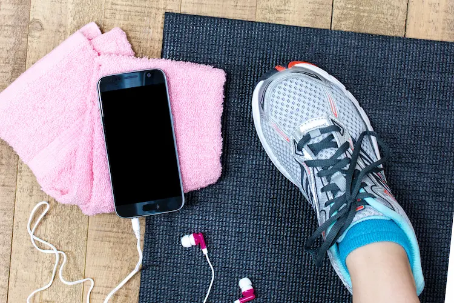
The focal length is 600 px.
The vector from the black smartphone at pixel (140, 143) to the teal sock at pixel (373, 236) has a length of 0.234 metres.
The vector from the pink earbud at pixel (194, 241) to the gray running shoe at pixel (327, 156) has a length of 0.155 metres.
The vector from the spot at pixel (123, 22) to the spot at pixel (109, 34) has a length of 0.022 metres.
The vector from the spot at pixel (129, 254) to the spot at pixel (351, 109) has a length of 0.267 metres.
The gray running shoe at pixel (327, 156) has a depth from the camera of 0.580 metres.
